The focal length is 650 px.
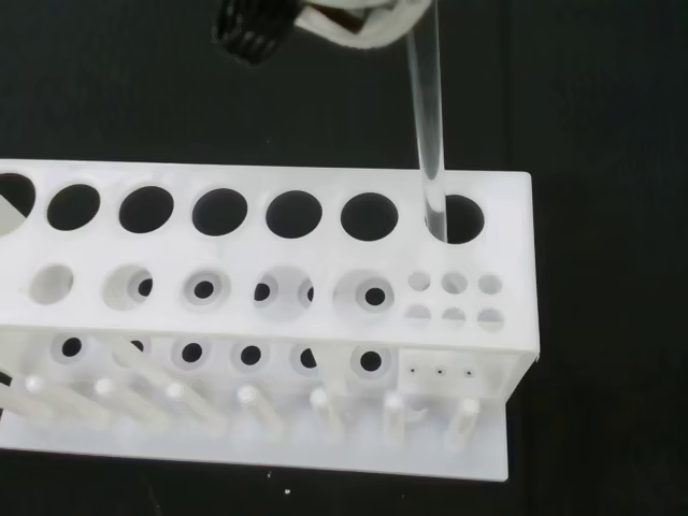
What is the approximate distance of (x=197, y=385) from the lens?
306 mm

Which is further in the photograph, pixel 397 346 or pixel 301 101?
pixel 301 101

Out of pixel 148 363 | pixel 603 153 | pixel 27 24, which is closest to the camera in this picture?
pixel 148 363

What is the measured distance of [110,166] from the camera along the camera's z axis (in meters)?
0.26

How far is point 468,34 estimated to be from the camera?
0.39 metres

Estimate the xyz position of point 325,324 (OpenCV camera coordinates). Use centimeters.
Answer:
(-0.8, 2.3, 22.7)

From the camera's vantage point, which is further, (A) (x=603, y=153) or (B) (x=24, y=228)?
(A) (x=603, y=153)

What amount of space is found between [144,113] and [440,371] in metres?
0.23

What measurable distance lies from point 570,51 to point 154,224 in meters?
0.25

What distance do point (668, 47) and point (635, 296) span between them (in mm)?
158

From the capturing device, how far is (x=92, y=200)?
0.28m

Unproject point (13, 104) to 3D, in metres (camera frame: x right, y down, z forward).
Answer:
(-0.196, -0.091, 0.390)

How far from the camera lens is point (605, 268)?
0.32 metres

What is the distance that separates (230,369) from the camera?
308 millimetres

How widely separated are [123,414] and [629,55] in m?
0.33

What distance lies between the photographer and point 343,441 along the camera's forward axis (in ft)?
0.95

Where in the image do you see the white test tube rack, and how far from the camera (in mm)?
(247, 252), 241 mm

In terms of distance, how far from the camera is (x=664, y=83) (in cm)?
36.7

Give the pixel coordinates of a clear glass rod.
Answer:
(428,130)
